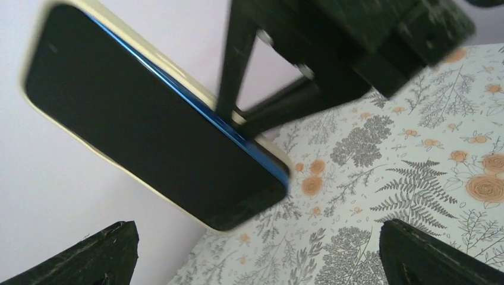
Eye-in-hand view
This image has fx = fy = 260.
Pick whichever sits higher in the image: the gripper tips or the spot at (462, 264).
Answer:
the gripper tips
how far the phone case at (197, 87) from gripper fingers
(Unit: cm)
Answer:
7.7
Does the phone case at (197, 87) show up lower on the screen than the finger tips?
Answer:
no
